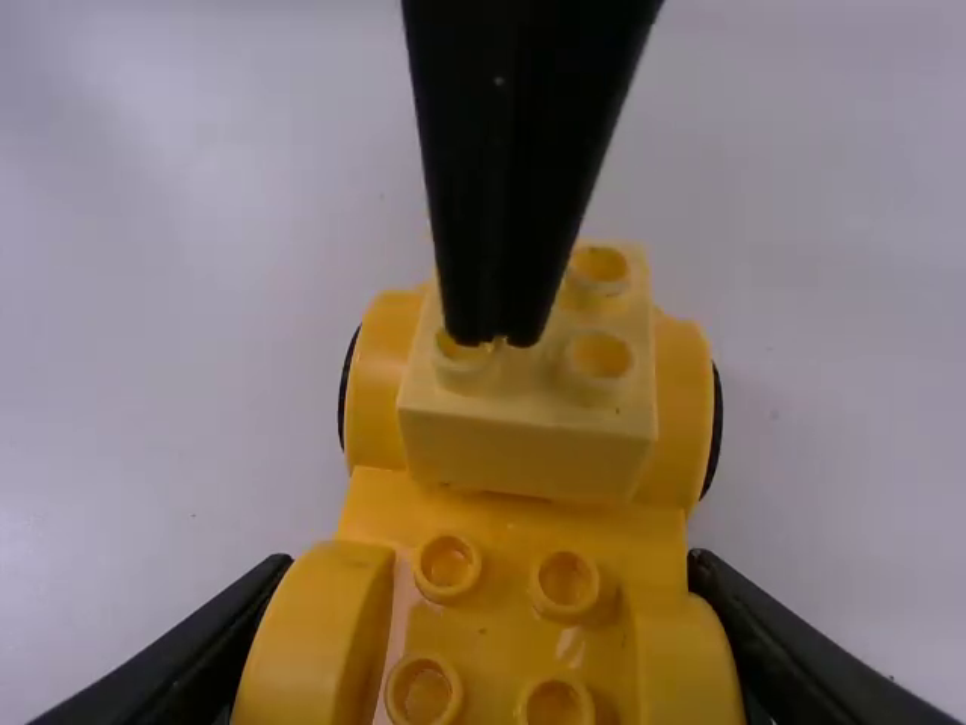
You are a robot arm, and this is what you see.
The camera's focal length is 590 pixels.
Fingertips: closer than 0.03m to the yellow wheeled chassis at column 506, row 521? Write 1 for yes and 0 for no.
1
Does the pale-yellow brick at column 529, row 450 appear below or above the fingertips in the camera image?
above
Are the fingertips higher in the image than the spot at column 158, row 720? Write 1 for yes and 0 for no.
1
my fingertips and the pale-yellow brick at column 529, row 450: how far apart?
3.2cm
